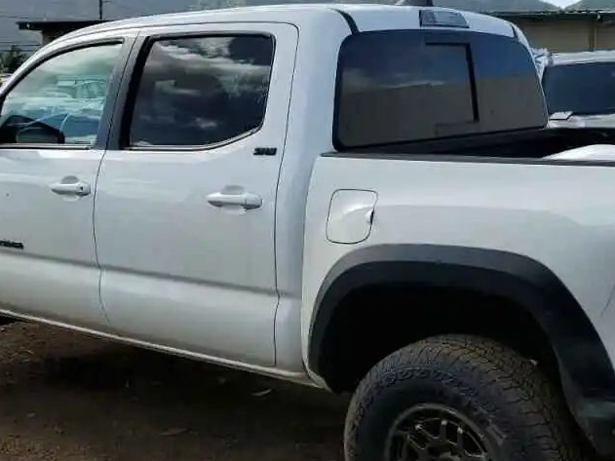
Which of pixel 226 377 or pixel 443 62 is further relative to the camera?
pixel 226 377

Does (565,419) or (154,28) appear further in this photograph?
(154,28)

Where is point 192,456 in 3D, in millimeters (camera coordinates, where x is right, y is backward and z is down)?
(-514, -4615, 1016)

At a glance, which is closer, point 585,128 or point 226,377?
point 585,128

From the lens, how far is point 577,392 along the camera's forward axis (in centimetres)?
285

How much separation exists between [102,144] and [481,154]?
1.59 m

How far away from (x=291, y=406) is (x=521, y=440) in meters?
2.47

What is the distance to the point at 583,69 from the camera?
32.4 feet

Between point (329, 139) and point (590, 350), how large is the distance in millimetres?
1281

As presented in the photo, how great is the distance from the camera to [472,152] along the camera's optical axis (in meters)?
4.23

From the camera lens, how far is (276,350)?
12.2ft

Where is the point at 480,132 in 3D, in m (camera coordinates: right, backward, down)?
(0.74, -4.40, -0.43)

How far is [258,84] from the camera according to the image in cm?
387

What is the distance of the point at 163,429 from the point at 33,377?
128 cm

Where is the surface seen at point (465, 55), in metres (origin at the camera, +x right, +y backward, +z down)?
(0.67, -4.36, -0.75)

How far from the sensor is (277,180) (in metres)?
3.65

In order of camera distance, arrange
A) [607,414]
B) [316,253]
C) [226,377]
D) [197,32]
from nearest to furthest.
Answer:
[607,414], [316,253], [197,32], [226,377]

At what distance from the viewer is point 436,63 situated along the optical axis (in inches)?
165

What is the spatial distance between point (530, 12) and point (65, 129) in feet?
89.4

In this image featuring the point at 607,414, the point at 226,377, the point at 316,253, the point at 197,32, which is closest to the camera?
the point at 607,414

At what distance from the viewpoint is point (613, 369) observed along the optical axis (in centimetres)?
281

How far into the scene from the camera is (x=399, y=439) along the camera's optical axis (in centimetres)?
329

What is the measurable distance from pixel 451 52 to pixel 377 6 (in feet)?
1.34
